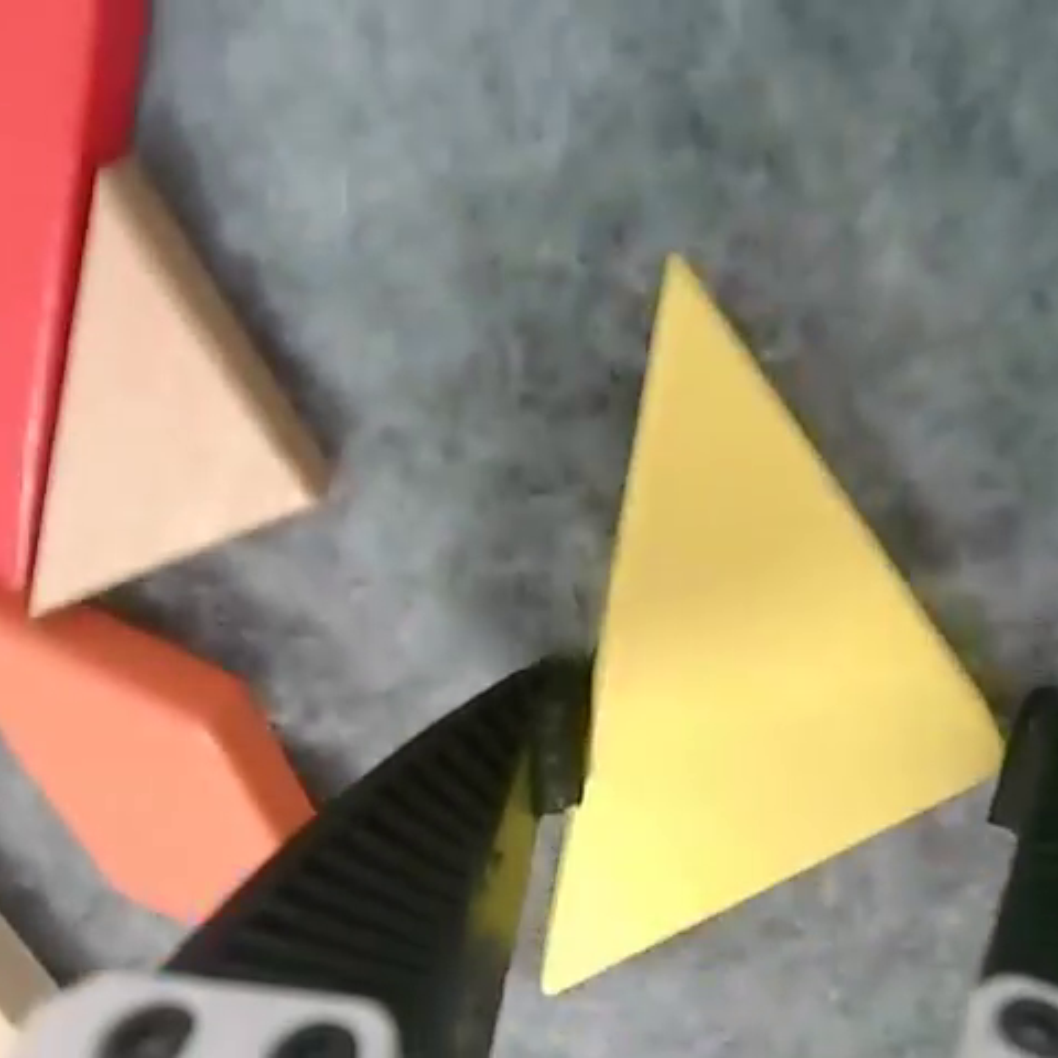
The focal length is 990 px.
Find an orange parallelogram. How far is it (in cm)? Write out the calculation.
Pixel: (128, 748)
Edge pixels: (25, 768), (181, 649)
Span in the image = sqrt((181 - 25)**2 + (768 - 649)**2) = 196 px
Physical span ~ 2.3 cm
Depth = focal length * physical span / span in the image = 990 * 2.3 / 196 = 11.6 cm
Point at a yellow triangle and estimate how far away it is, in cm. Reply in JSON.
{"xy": [748, 554], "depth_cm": 10.4}
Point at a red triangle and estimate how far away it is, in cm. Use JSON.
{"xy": [18, 197], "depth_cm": 8.5}
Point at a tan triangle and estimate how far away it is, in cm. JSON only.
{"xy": [159, 419], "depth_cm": 9.5}
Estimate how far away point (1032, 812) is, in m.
0.10
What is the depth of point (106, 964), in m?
0.14
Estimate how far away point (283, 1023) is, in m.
0.07
